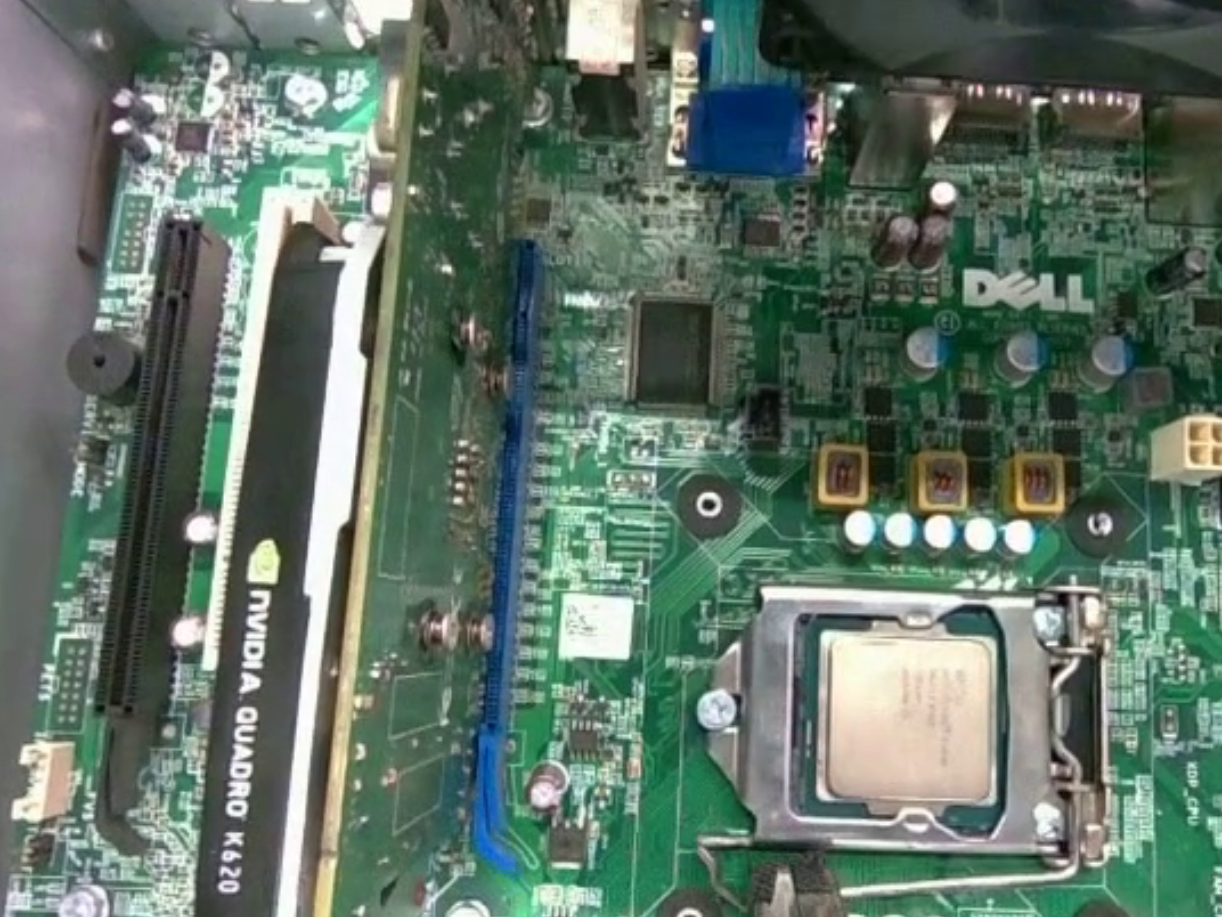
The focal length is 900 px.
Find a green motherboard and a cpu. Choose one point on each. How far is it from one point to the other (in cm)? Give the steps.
Green motherboard: at (673, 530), depth ≈ 17.0 cm
Cpu: at (910, 717), depth ≈ 16.2 cm
Gap across the image ≈ 5.4 cm
Depth gap = 17.0 - 16.2 = 0.8 cm
Total distance = sqrt(gap across the image^2 + depth gap^2) = sqrt(5.4^2 + 0.8^2) = 5.5 cm
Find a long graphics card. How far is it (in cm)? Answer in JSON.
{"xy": [286, 644], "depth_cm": 9.5}
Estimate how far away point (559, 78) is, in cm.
18.0
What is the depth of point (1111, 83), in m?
0.134
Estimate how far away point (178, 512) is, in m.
0.160
